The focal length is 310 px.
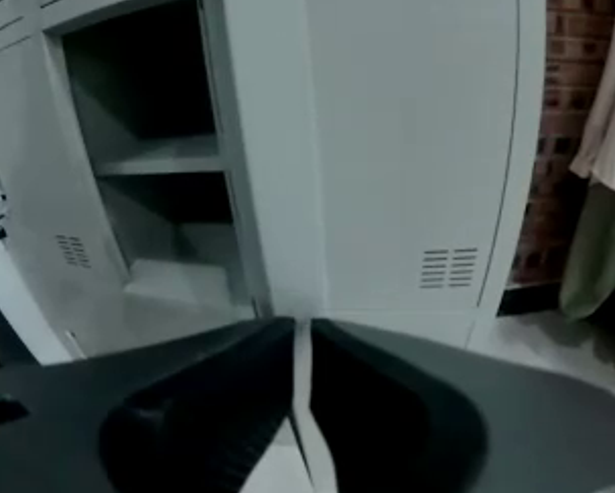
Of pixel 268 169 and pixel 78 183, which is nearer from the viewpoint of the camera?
pixel 268 169

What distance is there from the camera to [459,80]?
0.237 m

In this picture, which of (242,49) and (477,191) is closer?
(242,49)

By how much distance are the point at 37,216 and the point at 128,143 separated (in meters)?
0.210

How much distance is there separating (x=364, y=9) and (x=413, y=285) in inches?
12.53

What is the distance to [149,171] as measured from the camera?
15.81 inches

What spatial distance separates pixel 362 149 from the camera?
0.290 meters

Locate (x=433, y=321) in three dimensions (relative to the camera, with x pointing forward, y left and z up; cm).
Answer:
(42.1, -17.2, -10.9)

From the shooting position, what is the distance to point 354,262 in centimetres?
37.5

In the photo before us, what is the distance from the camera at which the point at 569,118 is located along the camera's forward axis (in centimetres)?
57.5

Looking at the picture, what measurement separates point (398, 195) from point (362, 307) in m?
0.170

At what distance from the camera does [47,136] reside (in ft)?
1.104

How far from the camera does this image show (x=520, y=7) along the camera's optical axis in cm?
18.7

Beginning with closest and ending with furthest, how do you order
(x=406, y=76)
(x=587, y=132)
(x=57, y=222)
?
(x=406, y=76), (x=57, y=222), (x=587, y=132)

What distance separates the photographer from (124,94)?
1.460ft

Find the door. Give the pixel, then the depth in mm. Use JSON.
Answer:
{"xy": [252, 51], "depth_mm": 70}

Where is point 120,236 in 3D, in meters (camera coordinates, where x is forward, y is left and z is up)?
(0.478, 0.315, 0.004)

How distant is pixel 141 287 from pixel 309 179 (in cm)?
49.0
